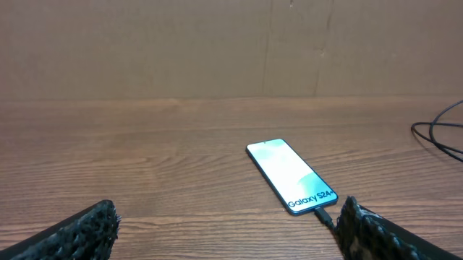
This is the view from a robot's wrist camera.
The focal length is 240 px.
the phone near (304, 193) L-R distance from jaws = right 0.099 m
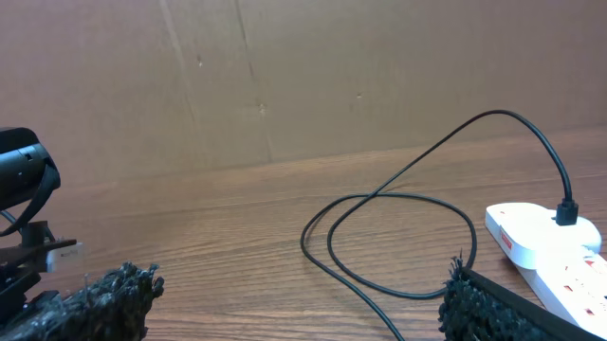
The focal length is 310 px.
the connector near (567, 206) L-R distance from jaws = right 0.230 m
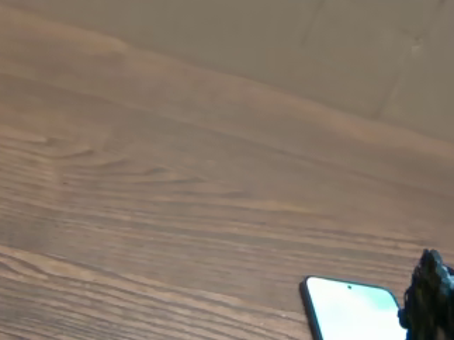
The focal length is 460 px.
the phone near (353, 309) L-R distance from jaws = right 0.110 m
